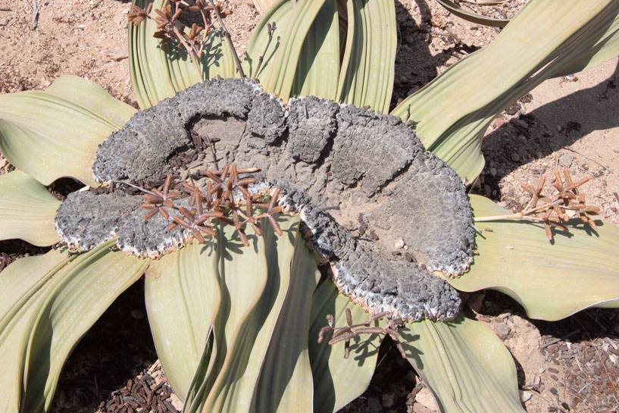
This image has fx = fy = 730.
1. From where this photo was taken, how far away is the cracked gray crown at pixel (312,178) in m? Answer in JSON.
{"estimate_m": 1.103}
